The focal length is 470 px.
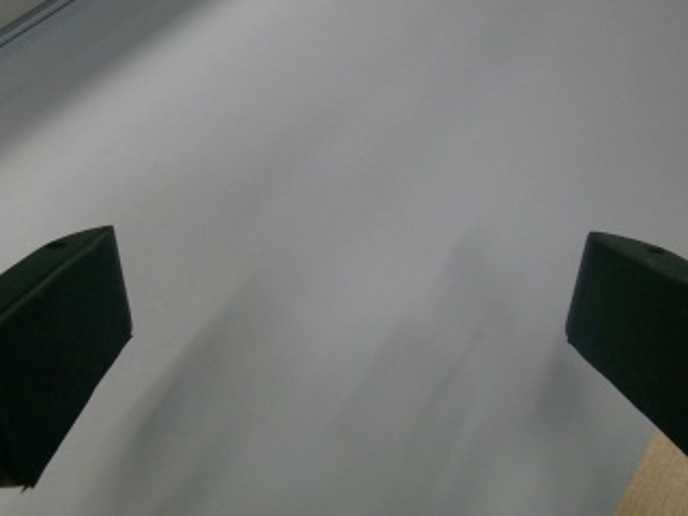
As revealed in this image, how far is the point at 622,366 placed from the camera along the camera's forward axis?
8.4 centimetres

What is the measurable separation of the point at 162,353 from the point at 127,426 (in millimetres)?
19

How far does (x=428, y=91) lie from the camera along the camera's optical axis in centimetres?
16.4

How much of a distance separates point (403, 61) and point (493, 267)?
0.279ft

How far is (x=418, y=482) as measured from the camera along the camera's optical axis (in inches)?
4.22

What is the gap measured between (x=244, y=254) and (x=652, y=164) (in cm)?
13.1

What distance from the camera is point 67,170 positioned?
0.142 m

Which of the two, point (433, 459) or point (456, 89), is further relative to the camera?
point (456, 89)

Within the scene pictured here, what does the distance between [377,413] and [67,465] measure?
74 millimetres

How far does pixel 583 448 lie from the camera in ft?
0.369

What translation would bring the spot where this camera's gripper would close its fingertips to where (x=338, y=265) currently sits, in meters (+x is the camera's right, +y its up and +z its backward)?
(-0.005, 0.000, -0.020)

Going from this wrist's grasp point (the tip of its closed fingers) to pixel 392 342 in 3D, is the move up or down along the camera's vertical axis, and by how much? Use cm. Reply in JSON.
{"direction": "down", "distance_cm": 2.0}

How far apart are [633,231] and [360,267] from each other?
0.267ft

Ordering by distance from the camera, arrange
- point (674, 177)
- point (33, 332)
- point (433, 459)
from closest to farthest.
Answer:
point (33, 332)
point (433, 459)
point (674, 177)

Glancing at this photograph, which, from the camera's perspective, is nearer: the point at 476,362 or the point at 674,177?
the point at 476,362

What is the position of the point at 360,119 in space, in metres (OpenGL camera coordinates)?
(0.005, 0.046, -0.157)

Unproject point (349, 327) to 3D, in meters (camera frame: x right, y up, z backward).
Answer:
(0.001, -0.018, -0.123)

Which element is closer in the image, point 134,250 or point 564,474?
point 564,474

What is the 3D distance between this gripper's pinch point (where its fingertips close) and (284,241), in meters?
0.031

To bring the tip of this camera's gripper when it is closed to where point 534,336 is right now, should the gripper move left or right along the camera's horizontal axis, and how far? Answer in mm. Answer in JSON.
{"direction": "right", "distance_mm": 46}

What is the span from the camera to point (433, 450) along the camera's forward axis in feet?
0.363

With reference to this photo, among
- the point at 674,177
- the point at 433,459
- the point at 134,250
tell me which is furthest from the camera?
the point at 674,177

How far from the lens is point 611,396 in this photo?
0.389ft

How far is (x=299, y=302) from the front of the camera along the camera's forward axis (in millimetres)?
126

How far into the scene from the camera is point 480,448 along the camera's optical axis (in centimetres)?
11.1

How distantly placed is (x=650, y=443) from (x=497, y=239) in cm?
6.1

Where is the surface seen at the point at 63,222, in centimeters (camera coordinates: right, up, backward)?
(-8.4, 1.1, -13.4)
